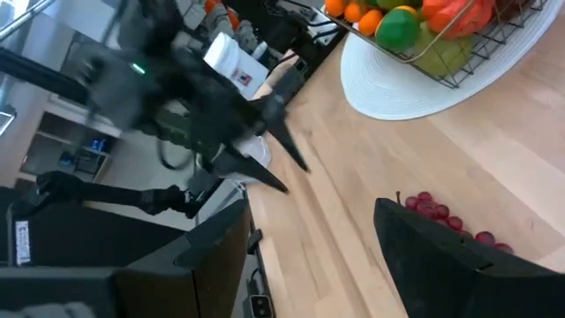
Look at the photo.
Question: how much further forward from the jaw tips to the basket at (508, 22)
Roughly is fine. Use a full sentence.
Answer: To be level with the basket at (508, 22), the gripper must still advance 13 inches.

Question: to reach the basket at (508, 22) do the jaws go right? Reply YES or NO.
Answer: YES.

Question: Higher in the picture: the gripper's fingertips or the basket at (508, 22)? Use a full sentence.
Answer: The basket at (508, 22) is higher in the picture.

